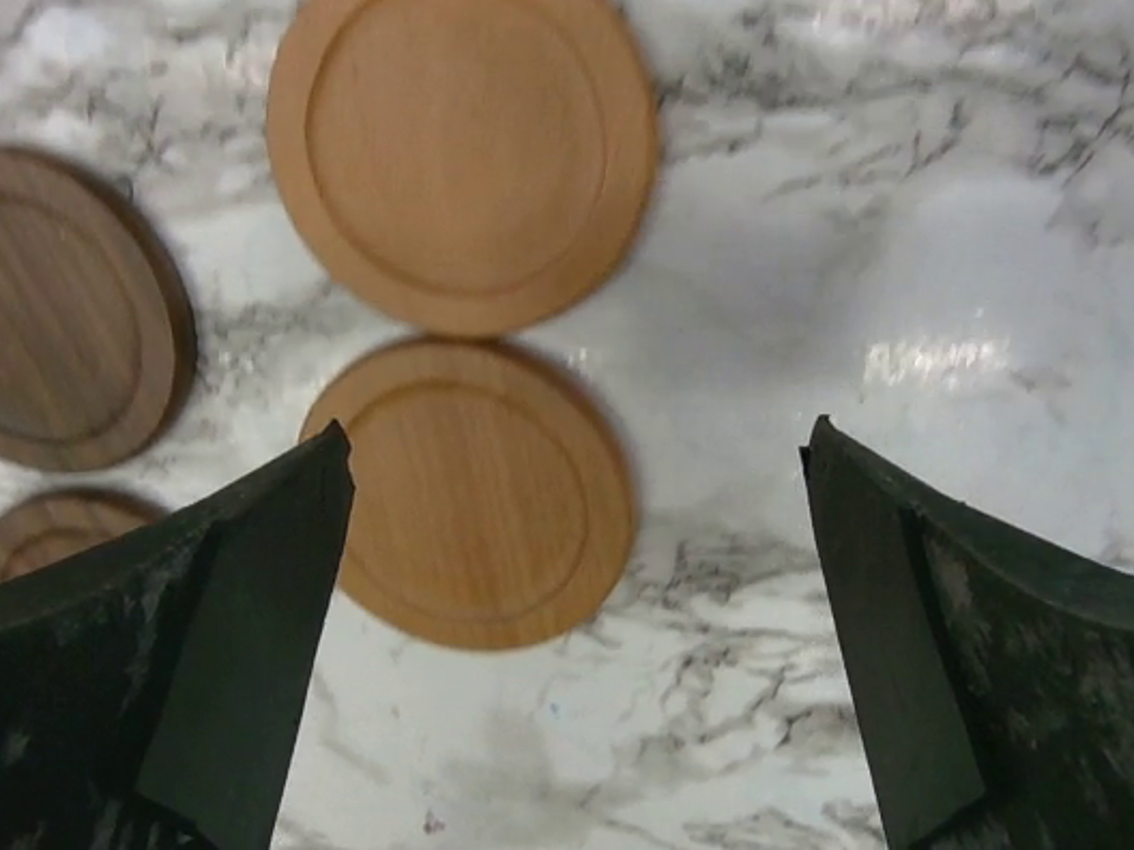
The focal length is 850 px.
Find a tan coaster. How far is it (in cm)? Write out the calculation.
Location: (464, 125)
Edges: (291, 215), (634, 43)
Size in pixels = sqrt((634 - 291)^2 + (215 - 43)^2) = 384 px
Actual size: about 8.9 cm
Distance = focal length * actual size / size in pixels = 850 * 8.9 / 384 = 19.7 cm
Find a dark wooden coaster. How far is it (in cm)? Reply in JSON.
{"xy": [54, 308], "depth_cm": 21.6}
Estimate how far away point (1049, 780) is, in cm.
6.9
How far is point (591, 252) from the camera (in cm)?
19.1
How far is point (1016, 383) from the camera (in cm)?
19.3
